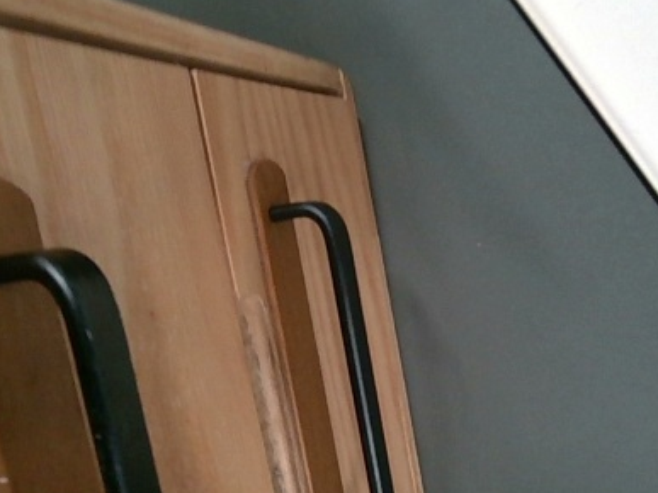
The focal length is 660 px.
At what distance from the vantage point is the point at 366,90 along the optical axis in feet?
1.365

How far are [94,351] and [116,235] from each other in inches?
2.68

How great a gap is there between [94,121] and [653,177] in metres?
0.283

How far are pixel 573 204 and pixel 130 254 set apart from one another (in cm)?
25.8

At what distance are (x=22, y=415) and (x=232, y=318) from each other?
105 mm

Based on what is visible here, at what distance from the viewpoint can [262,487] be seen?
0.262m

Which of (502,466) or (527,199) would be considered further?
(502,466)

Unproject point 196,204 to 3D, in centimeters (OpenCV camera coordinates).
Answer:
(-5.1, -1.6, 25.3)

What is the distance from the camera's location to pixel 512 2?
1.222 feet

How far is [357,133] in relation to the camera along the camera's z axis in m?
0.415

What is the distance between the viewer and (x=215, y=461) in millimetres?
237

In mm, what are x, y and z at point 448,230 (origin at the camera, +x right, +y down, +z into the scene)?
(73, -9, 406)

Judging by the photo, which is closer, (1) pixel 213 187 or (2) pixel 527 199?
(1) pixel 213 187

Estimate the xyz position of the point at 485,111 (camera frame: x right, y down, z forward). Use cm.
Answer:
(9.0, -7.8, 38.7)

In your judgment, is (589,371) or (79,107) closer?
(79,107)

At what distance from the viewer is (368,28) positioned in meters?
0.411

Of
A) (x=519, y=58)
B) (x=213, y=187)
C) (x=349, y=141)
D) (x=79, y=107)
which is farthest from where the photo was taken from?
(x=349, y=141)

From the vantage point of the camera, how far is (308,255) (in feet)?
1.059

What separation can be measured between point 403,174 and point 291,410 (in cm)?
18.0

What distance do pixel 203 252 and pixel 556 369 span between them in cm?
23.9

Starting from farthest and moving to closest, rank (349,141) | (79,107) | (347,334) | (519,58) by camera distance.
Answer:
1. (349,141)
2. (519,58)
3. (347,334)
4. (79,107)

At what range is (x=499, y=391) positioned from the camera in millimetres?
404

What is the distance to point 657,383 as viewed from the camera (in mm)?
363
